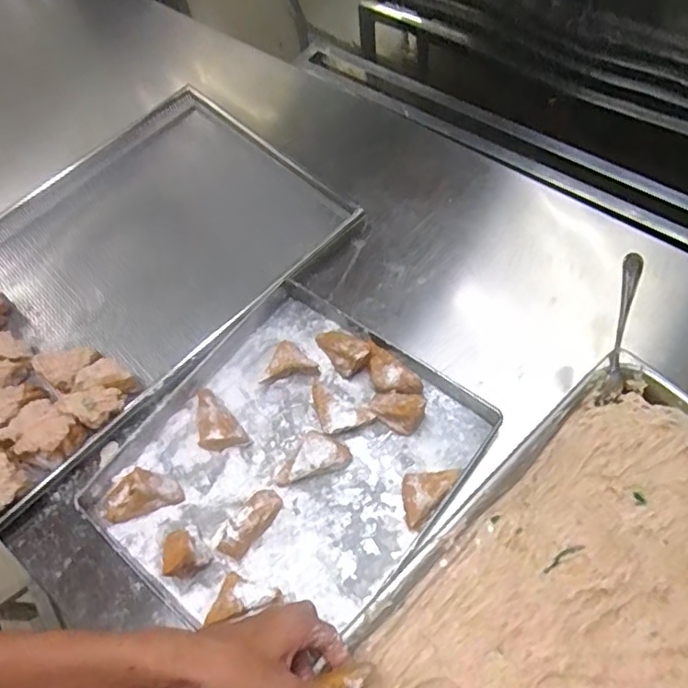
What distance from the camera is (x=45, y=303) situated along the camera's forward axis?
32.32 inches

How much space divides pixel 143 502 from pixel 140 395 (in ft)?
0.43

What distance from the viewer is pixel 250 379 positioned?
707mm

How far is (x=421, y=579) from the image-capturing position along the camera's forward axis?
52.7 centimetres

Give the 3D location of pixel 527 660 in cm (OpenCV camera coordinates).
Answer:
(15.4, 26.5, 47.2)

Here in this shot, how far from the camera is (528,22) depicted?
1512mm

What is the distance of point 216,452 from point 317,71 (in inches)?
45.12

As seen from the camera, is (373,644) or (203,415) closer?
(373,644)

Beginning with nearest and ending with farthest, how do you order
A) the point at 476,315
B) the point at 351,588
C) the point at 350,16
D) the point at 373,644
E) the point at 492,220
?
1. the point at 373,644
2. the point at 351,588
3. the point at 476,315
4. the point at 492,220
5. the point at 350,16

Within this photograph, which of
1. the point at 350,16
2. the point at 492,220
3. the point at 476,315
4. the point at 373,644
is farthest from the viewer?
the point at 350,16

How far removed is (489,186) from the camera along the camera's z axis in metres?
0.85

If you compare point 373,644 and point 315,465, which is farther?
point 315,465

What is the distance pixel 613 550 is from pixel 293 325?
440mm

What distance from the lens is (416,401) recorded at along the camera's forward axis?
65.2 cm

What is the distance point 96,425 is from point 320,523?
0.956 feet

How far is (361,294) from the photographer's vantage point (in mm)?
758

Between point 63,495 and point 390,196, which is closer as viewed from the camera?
point 63,495

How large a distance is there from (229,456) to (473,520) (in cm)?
28.6

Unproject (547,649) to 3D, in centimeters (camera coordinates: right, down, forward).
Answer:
(17.2, 25.9, 47.7)

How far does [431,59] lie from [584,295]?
4.004 ft

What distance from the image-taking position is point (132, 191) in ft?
2.84

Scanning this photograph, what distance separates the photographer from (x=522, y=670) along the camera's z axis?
46.7cm

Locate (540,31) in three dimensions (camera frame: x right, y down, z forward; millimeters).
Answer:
(532, -846, 1525)
